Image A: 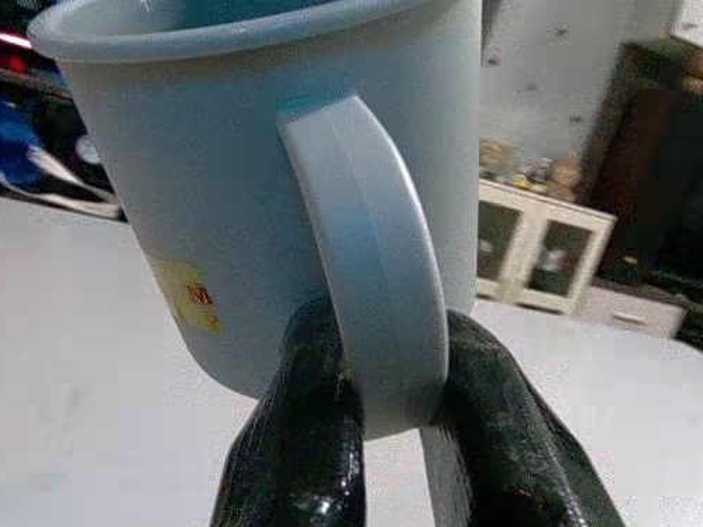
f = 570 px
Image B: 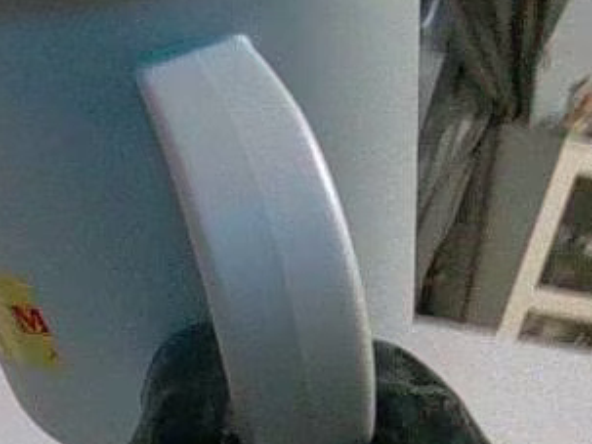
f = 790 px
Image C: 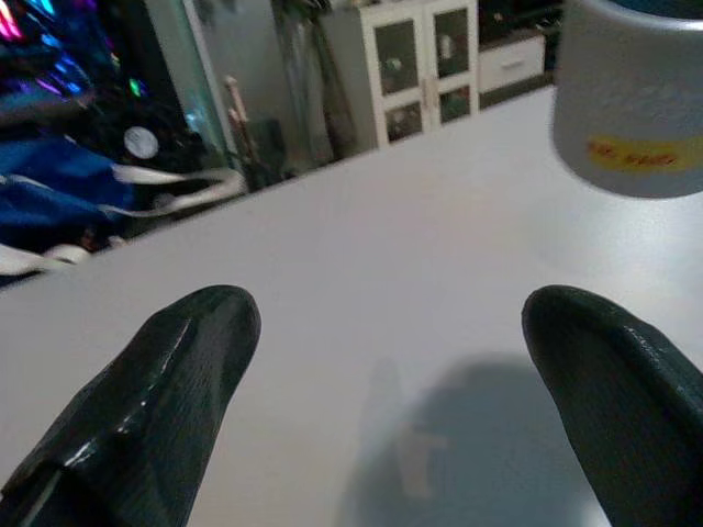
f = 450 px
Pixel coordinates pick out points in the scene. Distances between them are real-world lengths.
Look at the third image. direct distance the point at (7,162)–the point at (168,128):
31.8cm
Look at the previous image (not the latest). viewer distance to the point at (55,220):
9.6cm
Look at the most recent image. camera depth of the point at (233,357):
9.1cm
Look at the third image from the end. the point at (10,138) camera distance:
81.0cm
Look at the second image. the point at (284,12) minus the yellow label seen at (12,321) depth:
-2.7cm
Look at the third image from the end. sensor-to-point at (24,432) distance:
25.6cm
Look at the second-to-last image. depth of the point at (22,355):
11.8cm
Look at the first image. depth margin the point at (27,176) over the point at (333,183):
73.2cm
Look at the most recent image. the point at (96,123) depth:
81.1cm
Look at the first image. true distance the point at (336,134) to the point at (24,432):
25.1cm
